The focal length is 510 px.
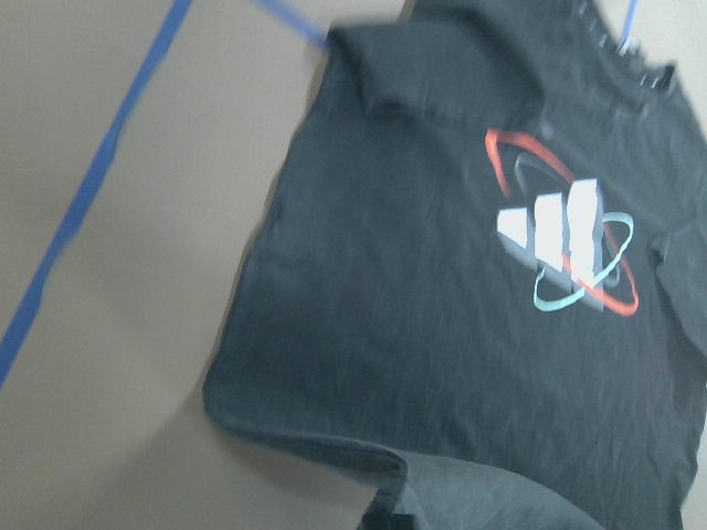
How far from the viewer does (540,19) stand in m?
0.494

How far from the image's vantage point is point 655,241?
1.884ft

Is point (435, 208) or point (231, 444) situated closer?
point (231, 444)

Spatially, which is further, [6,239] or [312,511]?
[312,511]

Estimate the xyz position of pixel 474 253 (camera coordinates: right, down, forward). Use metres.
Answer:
(0.104, -0.013, 0.443)

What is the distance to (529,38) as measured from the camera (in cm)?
48.6

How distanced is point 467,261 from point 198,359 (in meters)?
0.235

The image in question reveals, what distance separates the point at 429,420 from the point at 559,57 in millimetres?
371

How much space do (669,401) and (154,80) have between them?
59.9 cm

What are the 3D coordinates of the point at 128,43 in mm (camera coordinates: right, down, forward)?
(-139, -138, 315)

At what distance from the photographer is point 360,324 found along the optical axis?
38.8 centimetres

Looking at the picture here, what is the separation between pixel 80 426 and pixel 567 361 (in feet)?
1.345

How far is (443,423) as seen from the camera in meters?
0.416

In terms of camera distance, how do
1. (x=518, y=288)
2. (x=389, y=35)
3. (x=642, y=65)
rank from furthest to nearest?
1. (x=642, y=65)
2. (x=518, y=288)
3. (x=389, y=35)

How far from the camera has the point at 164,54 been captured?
32.5 cm

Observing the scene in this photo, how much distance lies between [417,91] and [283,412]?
27.1 centimetres

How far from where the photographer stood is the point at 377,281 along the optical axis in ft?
1.300

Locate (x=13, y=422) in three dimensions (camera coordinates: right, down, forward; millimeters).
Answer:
(-186, 84, 279)

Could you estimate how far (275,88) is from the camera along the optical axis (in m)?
0.362

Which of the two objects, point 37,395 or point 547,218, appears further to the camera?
point 547,218

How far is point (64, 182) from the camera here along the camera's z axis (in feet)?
0.967

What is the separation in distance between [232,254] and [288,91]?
0.125m

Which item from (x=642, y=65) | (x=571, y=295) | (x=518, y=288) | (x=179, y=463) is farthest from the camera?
(x=642, y=65)
